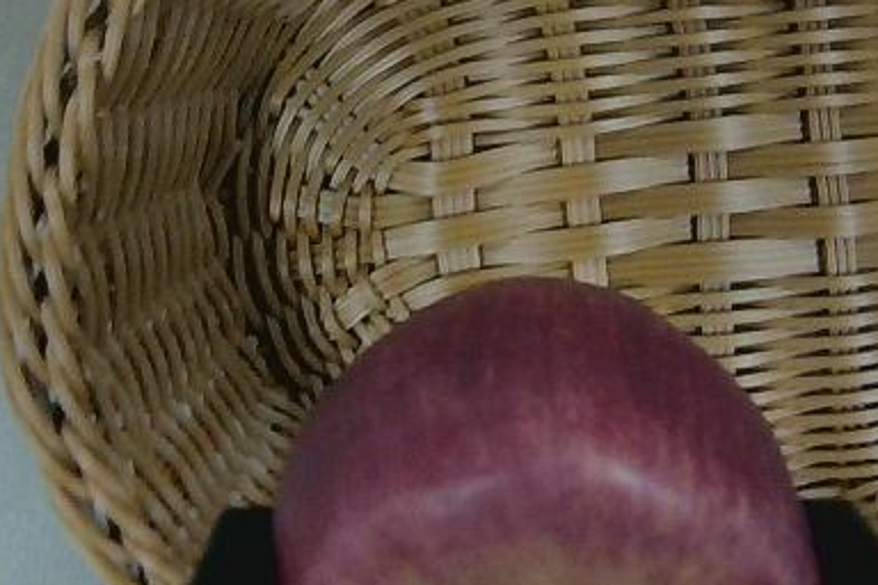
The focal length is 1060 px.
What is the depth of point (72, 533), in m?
0.216
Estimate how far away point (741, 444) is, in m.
0.129
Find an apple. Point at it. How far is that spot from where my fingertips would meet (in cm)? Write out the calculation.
Where the fingertips would meet: at (531, 545), depth: about 16.0 cm
Apple: at (543, 515), depth: about 11.8 cm
Forward = object depth - fingertip depth = 11.8 - 16.0 = -4.2 cm
Right of the fingertips: about -0.2 cm
Down from the fingertips: about -1.8 cm
Distance = sqrt(forward^2 + right^2 + down^2) = sqrt((-4.2)^2 + (-0.2)^2 + (-1.8)^2) = 4.6 cm
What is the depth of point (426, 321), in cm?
14.2
